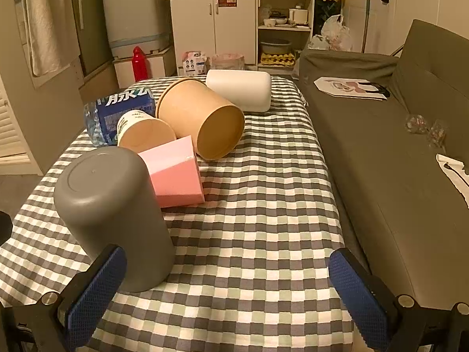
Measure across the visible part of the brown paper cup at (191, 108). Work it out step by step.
Physical size ≈ 11.5 cm
Edge pixels: (167, 88), (235, 145)
Size in pixels = sqrt((235 - 167)^2 + (145 - 88)^2) = 89 px
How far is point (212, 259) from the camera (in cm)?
19.8
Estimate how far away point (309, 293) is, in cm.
16.9
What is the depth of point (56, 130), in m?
1.194
